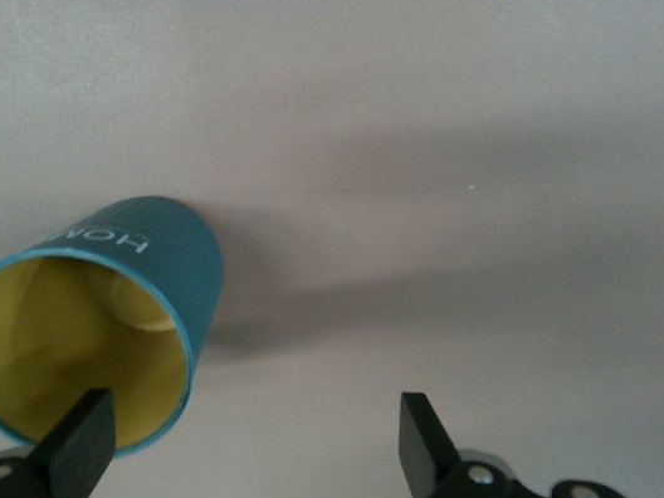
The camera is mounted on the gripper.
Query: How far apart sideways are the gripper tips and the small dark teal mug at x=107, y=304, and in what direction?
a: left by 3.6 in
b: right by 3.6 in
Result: a
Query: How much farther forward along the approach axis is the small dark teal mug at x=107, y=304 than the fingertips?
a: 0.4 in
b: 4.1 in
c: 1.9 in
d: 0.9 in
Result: b
